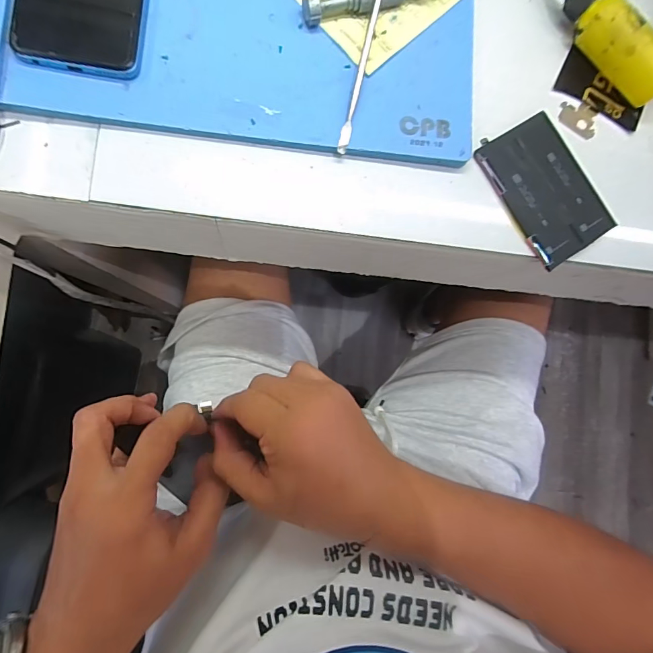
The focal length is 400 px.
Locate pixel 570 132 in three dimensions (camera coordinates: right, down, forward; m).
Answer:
(0.192, -0.153, 0.316)

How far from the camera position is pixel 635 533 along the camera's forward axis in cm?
112.6

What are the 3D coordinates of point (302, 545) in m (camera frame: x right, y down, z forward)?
(-0.018, 0.164, 0.300)

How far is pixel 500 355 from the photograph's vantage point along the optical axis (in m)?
0.498

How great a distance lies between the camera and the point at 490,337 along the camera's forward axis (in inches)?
20.09

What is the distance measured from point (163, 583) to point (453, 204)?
0.314m

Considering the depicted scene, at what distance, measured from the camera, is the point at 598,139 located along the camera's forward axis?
319 mm

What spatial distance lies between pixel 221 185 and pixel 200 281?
21.8cm

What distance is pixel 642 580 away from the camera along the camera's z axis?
0.262 m

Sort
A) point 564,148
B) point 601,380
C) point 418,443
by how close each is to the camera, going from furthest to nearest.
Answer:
point 601,380 → point 418,443 → point 564,148

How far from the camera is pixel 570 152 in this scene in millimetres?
313

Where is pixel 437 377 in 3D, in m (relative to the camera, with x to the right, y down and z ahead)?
(0.138, 0.064, 0.502)

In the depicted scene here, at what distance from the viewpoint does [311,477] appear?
9.02 inches

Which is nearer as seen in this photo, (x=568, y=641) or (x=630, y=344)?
(x=568, y=641)

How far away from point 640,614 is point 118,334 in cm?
103.7

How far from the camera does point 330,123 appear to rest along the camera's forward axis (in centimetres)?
28.1

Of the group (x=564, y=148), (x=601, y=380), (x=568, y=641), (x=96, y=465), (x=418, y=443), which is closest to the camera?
(x=96, y=465)

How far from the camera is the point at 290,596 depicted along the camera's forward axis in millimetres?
271

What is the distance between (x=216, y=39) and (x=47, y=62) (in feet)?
0.356

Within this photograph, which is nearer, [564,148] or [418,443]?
[564,148]

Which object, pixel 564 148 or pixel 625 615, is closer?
pixel 625 615

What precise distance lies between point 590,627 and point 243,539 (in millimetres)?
249

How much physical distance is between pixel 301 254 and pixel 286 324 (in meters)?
0.120
